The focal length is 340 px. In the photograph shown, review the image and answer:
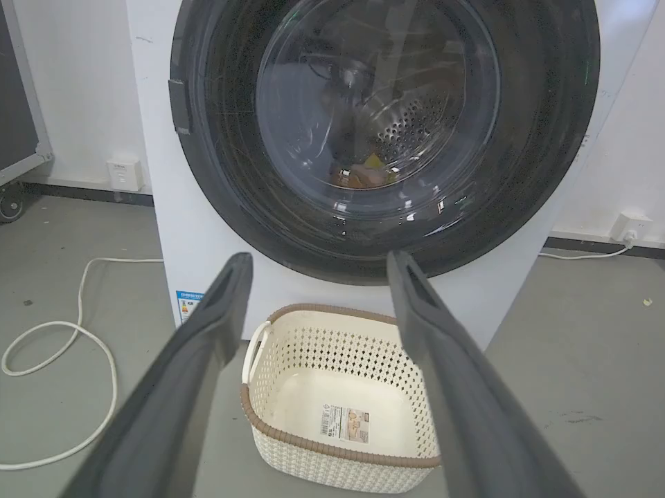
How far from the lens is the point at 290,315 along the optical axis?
59.2 cm

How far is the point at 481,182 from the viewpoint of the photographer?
0.453 m

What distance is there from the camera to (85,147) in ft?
3.419

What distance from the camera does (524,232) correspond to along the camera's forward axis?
1.736 feet

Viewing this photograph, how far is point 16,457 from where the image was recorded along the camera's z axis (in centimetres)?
48.2

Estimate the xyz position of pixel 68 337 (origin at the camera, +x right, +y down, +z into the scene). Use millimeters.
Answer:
(-540, 183, 670)

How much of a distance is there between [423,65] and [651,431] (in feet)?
2.639

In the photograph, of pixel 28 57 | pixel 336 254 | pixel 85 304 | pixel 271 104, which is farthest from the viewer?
pixel 28 57

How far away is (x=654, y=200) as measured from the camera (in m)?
1.101

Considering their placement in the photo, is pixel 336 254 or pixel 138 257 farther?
pixel 138 257

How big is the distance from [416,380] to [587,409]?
1.227 feet

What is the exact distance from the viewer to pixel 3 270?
0.808 m

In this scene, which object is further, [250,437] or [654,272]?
[654,272]

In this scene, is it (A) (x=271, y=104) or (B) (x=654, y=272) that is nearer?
(A) (x=271, y=104)

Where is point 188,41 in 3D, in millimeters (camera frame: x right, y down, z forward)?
(-165, -236, 371)

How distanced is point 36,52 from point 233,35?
930 millimetres

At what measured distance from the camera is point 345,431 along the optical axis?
1.903 feet

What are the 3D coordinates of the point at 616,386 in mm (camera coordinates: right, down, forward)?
(612, 299, 725)

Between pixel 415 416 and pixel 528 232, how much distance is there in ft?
1.188

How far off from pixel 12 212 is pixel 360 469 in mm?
1223

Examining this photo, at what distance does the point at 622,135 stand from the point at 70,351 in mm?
1517

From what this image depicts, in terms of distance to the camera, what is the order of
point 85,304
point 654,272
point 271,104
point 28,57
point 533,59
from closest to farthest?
point 533,59 → point 271,104 → point 85,304 → point 28,57 → point 654,272

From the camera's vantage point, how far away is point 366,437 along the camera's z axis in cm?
57.6
